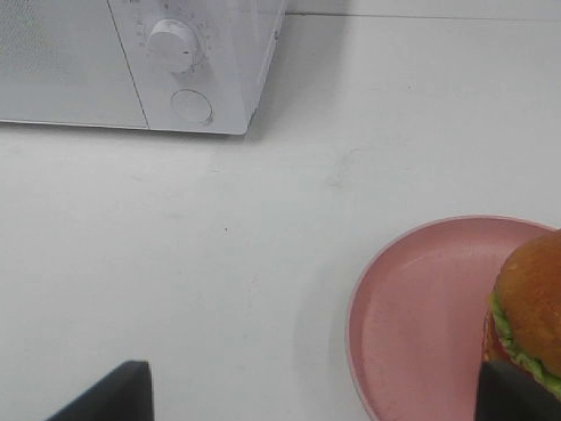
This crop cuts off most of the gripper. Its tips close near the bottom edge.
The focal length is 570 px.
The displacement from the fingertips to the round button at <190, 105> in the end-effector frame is 10.1 centimetres left, 1.3 centimetres up and 41.6 centimetres forward.
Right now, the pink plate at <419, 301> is 29.1 centimetres from the gripper tips.
